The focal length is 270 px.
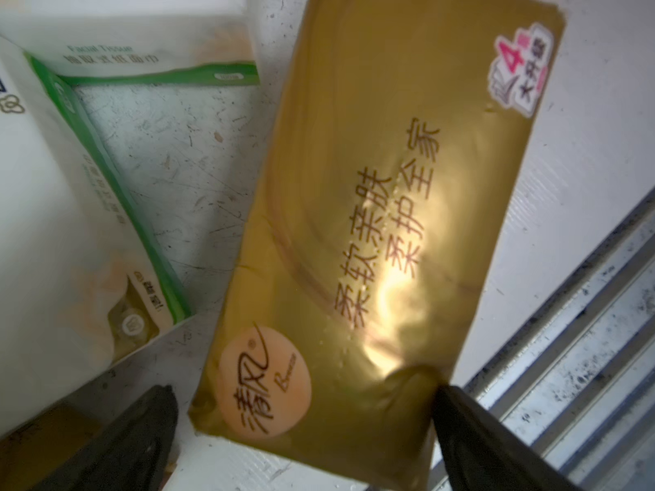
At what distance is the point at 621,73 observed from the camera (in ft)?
0.559

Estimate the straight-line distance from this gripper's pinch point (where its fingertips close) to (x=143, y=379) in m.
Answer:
0.112

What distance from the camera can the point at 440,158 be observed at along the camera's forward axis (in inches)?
3.22

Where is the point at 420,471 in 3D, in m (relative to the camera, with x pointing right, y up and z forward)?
(0.028, -0.065, 0.087)

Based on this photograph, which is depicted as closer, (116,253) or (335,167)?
(335,167)

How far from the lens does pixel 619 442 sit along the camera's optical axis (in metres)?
0.165

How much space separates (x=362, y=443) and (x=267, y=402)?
30mm

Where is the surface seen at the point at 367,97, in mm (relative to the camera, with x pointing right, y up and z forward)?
(11, 40, 81)

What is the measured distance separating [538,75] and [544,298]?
125 mm

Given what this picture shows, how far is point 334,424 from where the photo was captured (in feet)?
0.259

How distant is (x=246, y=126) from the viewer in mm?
152

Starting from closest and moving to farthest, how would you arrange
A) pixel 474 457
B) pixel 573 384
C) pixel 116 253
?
pixel 474 457
pixel 116 253
pixel 573 384

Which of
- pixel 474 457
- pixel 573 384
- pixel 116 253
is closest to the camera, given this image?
pixel 474 457

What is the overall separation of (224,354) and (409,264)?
61 millimetres

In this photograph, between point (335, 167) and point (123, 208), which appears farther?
point (123, 208)

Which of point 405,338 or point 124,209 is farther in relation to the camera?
point 124,209

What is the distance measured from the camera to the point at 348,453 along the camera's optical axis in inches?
3.19

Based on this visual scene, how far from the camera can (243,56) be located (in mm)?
126

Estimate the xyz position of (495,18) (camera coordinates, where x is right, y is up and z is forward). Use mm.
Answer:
(48, 62, 84)

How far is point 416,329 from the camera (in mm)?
81

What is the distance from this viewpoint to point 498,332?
0.164m

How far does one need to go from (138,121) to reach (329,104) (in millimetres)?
129

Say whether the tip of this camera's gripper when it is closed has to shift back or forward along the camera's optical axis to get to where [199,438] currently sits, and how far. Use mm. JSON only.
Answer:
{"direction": "forward", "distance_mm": 54}

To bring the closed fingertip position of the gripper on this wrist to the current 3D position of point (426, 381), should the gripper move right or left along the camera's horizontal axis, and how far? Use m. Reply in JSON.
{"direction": "right", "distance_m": 0.037}

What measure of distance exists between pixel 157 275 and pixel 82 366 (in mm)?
42

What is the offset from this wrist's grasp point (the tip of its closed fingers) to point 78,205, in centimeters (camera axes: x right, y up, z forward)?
(-8.9, 6.5, 0.3)

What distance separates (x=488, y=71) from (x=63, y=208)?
0.150 m
